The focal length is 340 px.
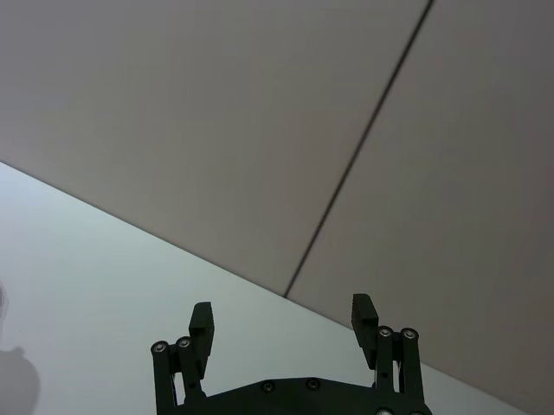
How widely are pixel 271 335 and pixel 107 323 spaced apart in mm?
195

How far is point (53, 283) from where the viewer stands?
1.310ft

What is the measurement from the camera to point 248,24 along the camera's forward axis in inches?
13.33

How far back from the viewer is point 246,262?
1.547ft

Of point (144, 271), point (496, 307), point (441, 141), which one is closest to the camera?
point (441, 141)

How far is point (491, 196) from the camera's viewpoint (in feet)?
1.104

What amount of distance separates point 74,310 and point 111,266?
72 millimetres

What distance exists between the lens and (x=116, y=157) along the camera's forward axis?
46.4 cm

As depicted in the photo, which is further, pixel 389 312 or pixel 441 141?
pixel 389 312

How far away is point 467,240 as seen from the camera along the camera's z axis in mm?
364

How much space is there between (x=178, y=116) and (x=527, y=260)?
1.368ft

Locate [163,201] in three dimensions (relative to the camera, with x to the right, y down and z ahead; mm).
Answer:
(-154, -8, 472)

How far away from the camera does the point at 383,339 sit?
13.5 centimetres

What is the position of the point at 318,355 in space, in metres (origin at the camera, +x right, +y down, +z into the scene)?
(0.057, 0.189, 0.434)

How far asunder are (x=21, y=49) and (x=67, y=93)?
0.077 meters

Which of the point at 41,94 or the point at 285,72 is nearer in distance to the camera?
the point at 285,72

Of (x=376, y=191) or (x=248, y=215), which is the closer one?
(x=376, y=191)

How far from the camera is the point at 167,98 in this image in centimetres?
40.2

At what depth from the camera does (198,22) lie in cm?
35.3

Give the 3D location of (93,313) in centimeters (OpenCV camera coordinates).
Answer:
(-20.7, 12.1, 38.7)

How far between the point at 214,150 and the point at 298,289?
0.216m

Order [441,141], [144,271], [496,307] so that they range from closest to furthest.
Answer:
[441,141], [496,307], [144,271]

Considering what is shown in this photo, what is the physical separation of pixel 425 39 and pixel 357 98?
0.250 feet
